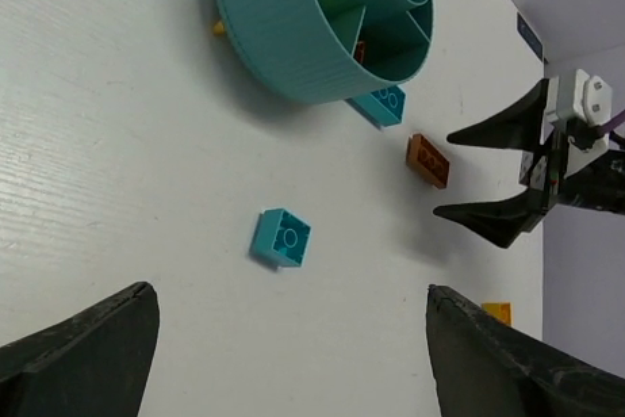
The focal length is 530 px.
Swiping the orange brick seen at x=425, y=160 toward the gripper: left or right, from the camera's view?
left
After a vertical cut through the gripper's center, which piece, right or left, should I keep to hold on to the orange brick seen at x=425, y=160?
right
